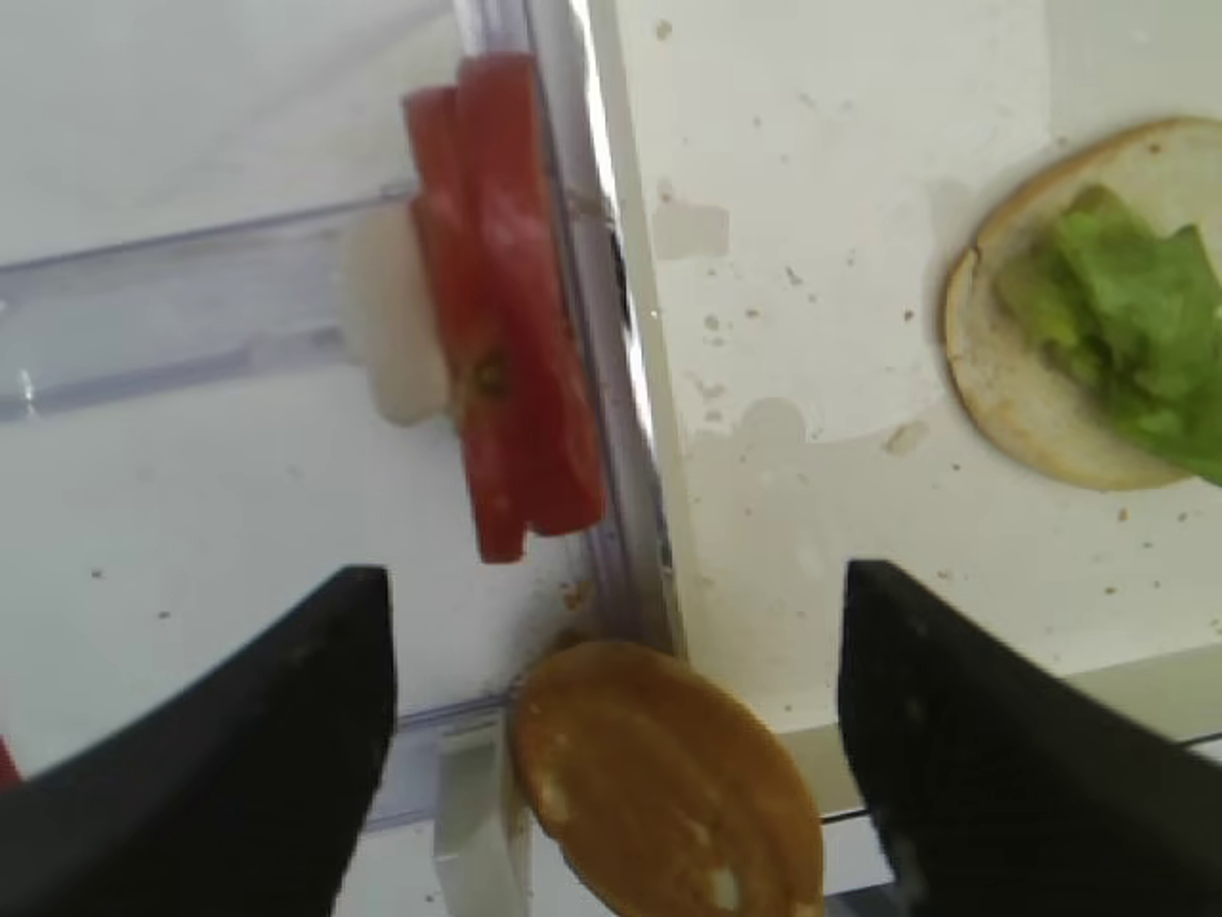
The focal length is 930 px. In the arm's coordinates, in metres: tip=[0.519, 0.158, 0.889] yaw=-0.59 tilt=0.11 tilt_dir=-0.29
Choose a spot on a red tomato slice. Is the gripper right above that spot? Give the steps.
Red tomato slice: pixel (562, 495)
Going straight down, the gripper lands at: (586, 473)
Error right in the picture ~ -0.004 m
Error up in the picture ~ -0.005 m
Picture right, in the arm's axes = (cos(yaw), sin(yaw)) = (cos(-0.59), sin(-0.59)) = (0.831, -0.556)
Picture up, in the arm's axes = (-sin(yaw), cos(yaw)) = (0.556, 0.831)
Move = error right * picture right + error up * picture up = -0.004 * (0.831, -0.556) + (-0.005) * (0.556, 0.831) = (-0.006, -0.002) m
Goal = tip + move = (0.519, 0.158) + (-0.006, -0.002) = (0.513, 0.156) m
Length of the move = sqrt((-0.006)**2 + (-0.002)**2) = 0.006 m
Lined up (within 0.02 m)? 0.006 < 0.02, so yes
